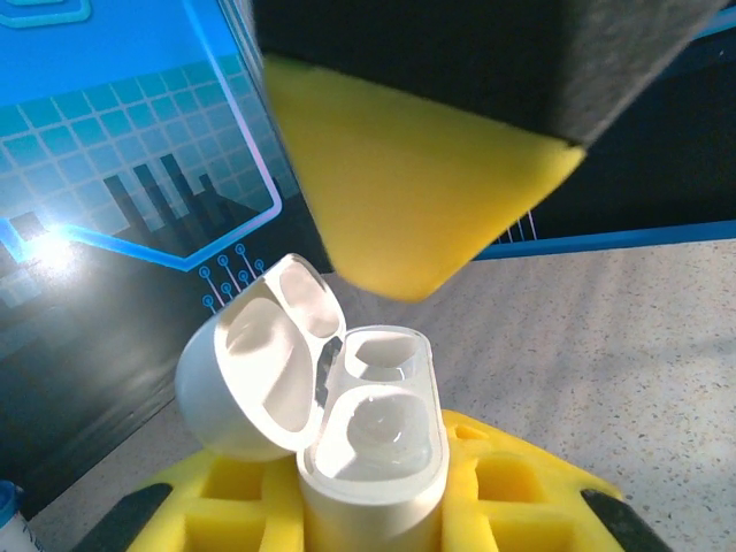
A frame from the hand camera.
Answer this for the image: pixel 151,20 closer to the camera than pixel 384,384?
Nope.
Answer this for the image: pixel 252,475 closer to the camera than pixel 167,174?
Yep.
Answer this for the image: pixel 204,248 closer to the camera than pixel 129,460?
Nope.
